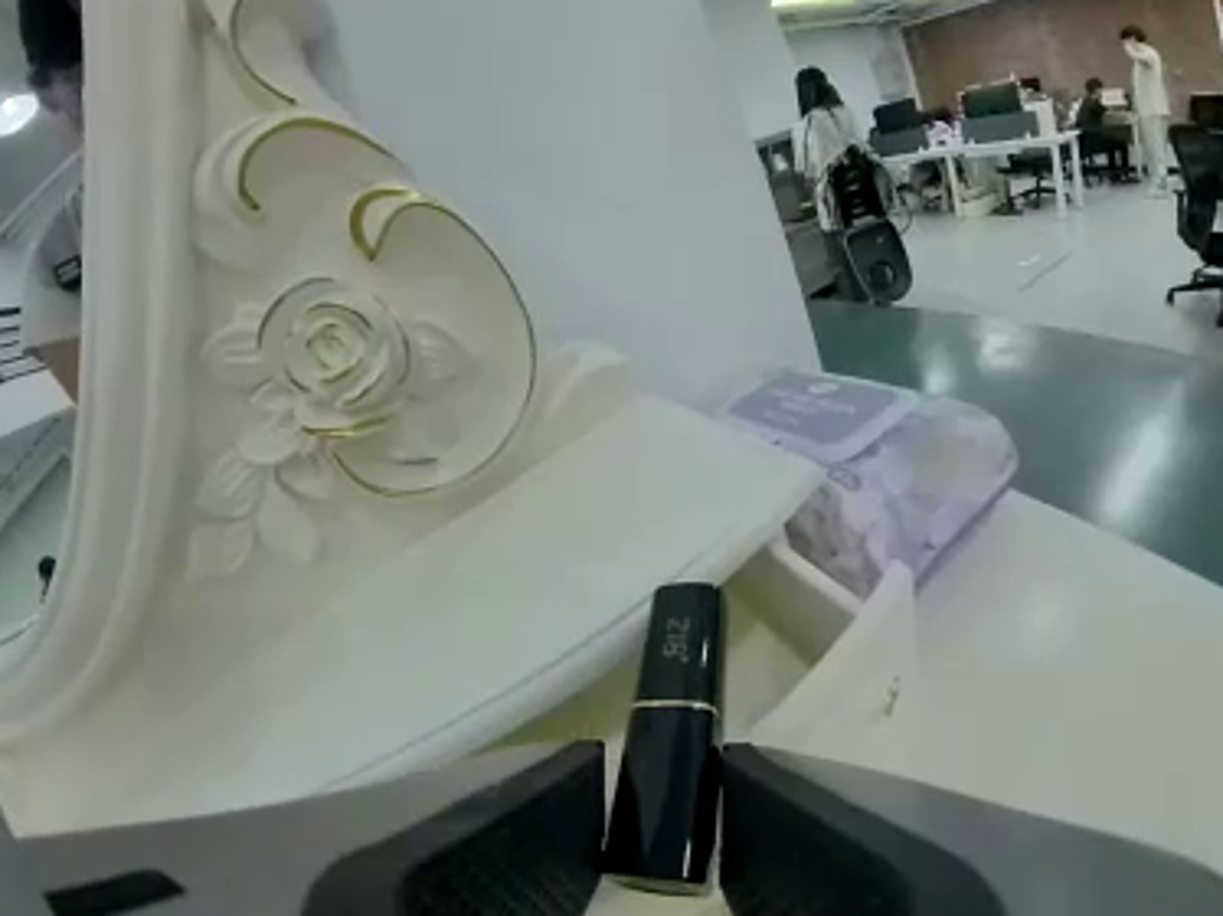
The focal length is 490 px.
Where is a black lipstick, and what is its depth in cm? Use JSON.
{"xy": [675, 737], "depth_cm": 10.9}
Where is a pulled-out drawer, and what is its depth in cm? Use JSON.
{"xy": [904, 646], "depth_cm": 13.8}
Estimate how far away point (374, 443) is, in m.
0.206
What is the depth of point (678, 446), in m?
0.209
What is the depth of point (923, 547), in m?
0.191
